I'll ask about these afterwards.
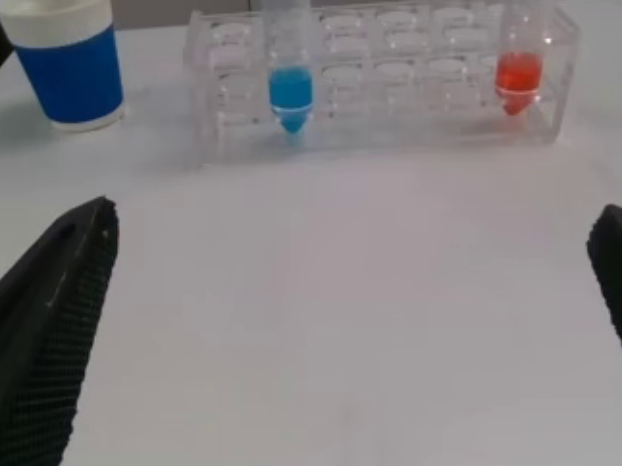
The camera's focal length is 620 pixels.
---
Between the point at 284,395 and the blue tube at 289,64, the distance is 0.21 meters.
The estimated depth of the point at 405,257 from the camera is 0.33 meters.
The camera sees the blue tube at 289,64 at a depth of 0.39 meters.
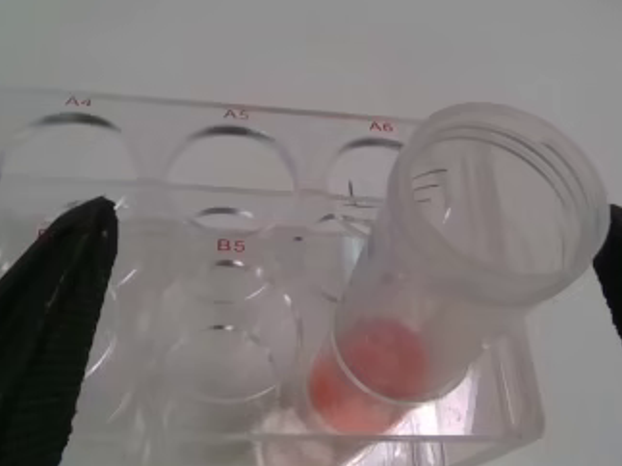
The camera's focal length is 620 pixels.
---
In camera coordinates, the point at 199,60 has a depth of 0.25 meters.
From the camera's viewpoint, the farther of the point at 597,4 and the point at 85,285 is the point at 597,4.
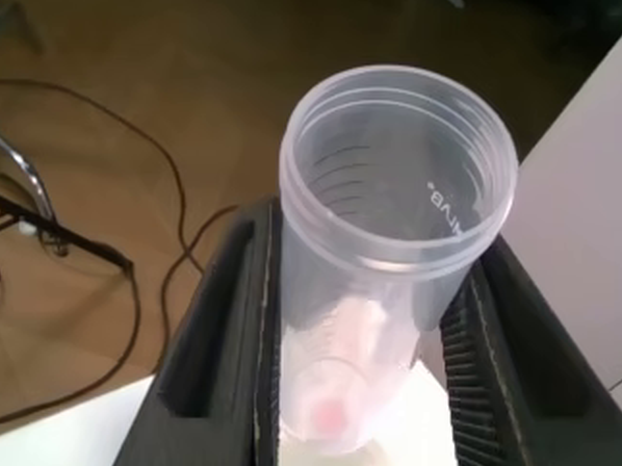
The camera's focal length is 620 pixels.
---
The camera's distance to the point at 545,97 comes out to 2.70 meters.
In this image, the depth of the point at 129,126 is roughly 1.64 meters.
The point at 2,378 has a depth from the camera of 1.03 meters.
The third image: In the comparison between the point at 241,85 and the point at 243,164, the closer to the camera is the point at 243,164.
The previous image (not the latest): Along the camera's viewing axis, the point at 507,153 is 0.09 meters out.
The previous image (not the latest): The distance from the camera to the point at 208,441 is 0.17 meters.
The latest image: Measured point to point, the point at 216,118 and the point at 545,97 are 1.59 meters apart.
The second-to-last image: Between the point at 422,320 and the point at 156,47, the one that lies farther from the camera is the point at 156,47.
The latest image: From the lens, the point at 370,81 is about 0.10 meters away.
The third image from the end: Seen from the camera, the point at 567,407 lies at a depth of 0.26 meters.
